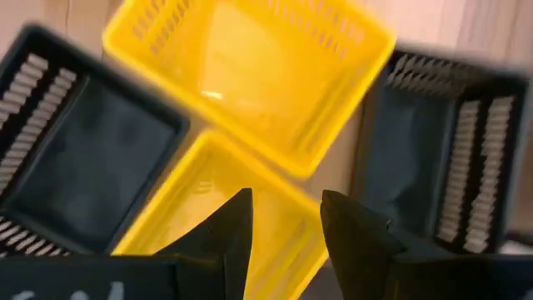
Direction to move the gripper sideways, away from the black basket at (92, 133): right.
The vertical direction in the image that takes the gripper away from the yellow basket at (269, 63) is down.
Relative to the yellow basket at (269, 63), the black basket at (92, 133) is, in the camera's directions, 14.2 cm to the left, 5.9 cm down and 1.2 cm back.
